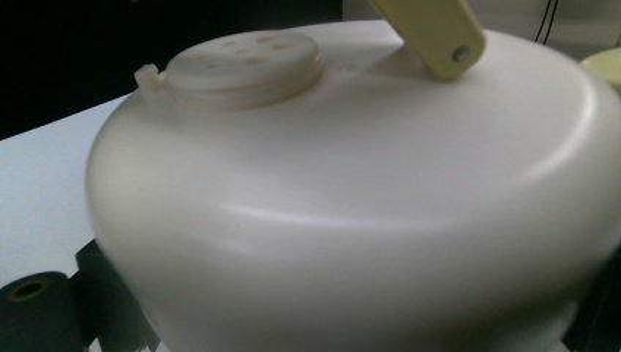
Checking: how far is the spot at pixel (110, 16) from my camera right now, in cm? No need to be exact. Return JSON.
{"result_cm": 79}
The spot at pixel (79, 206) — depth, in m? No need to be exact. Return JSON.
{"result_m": 0.22}
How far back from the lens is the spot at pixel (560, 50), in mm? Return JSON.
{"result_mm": 1055}
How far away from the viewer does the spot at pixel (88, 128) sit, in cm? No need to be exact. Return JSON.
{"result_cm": 32}
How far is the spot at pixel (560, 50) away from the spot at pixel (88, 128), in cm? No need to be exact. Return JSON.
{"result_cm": 134}
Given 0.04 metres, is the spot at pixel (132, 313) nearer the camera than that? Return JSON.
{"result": false}
